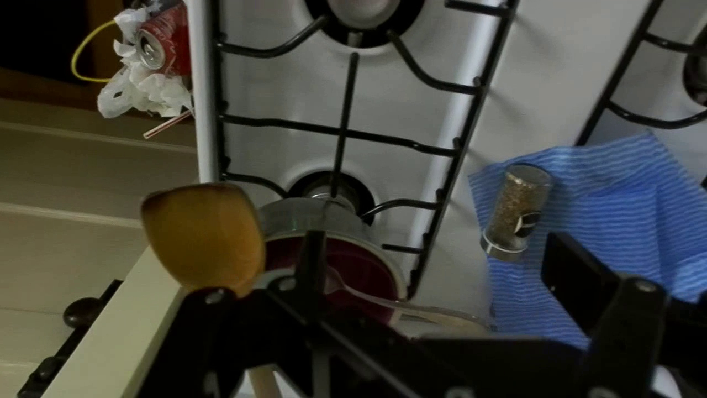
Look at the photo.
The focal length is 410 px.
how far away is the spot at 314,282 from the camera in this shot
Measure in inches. 4.8 in
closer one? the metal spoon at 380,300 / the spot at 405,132 the metal spoon at 380,300
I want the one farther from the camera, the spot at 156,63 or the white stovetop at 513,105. the spot at 156,63
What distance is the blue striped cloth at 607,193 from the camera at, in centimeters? 37.1 cm
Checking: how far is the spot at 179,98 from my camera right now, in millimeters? 609 mm
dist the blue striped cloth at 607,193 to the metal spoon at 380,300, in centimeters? 23.0 cm
